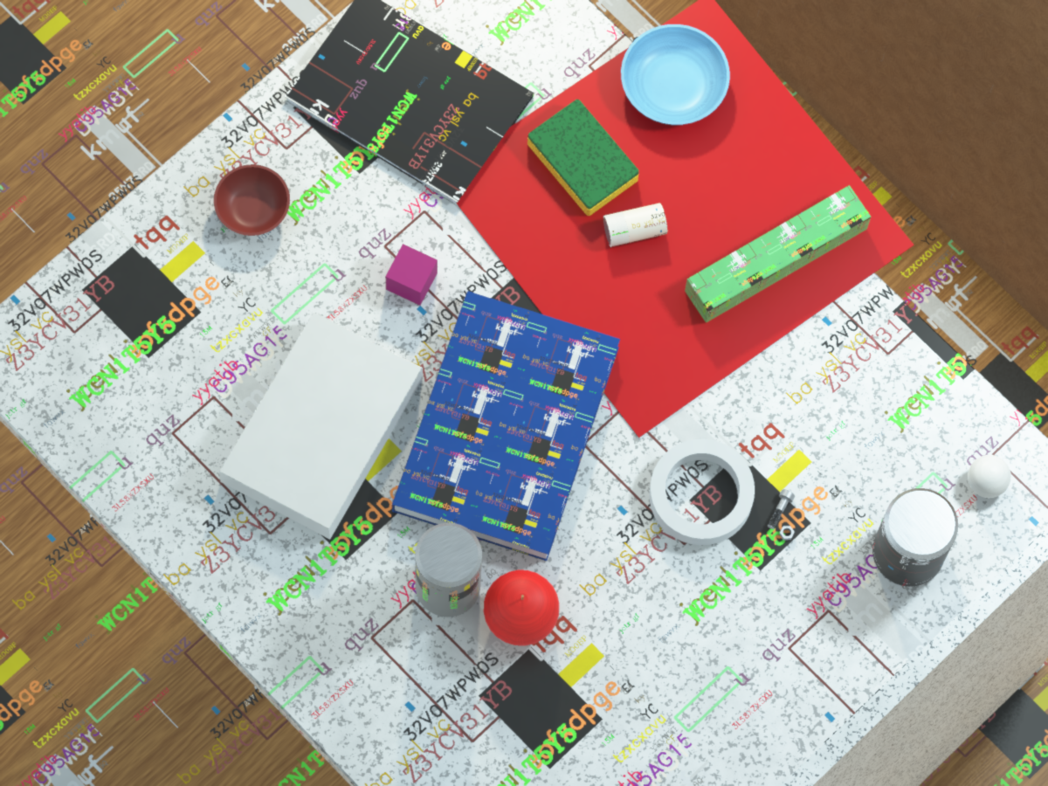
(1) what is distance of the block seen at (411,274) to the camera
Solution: 3.81m
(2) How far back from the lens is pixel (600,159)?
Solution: 3.86m
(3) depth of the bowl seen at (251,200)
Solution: 3.87m
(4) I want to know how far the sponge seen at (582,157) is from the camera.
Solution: 3.86m
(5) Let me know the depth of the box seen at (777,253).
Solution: 3.82m
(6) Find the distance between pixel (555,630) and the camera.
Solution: 3.73m
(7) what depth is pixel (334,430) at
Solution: 3.75m
